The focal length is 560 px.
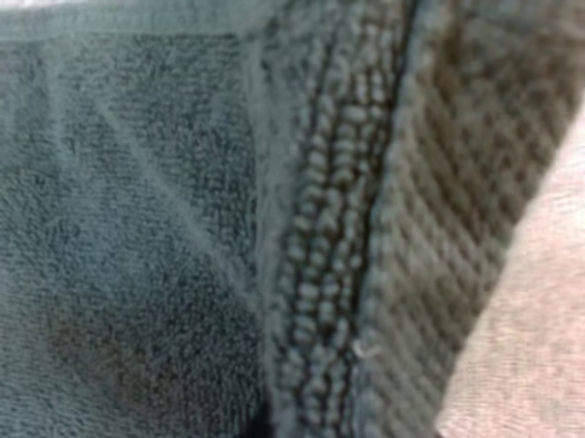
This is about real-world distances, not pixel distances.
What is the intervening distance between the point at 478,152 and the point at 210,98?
7.0cm

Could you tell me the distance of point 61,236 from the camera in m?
0.15

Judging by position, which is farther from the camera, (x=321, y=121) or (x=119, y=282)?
(x=119, y=282)

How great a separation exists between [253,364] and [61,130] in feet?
0.27

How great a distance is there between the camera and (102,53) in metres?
0.15

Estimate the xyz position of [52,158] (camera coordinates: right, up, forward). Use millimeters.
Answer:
(-65, 18, 147)

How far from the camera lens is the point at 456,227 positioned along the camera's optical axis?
4.46 inches

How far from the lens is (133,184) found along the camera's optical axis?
0.15m

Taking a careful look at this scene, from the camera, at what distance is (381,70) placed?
108mm

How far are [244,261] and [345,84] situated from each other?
6.0cm

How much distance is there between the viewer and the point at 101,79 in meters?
0.14

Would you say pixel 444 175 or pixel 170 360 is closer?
pixel 444 175

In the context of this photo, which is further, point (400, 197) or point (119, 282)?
point (119, 282)

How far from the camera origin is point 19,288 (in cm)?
14.8

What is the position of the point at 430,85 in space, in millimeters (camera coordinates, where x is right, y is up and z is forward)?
(26, 28, 110)

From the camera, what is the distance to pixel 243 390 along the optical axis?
0.16m

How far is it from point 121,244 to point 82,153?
0.084ft

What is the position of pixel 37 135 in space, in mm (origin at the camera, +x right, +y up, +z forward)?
(-68, 24, 146)

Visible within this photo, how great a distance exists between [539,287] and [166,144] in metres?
0.11

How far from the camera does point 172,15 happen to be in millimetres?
148

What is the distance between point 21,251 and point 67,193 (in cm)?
1.9
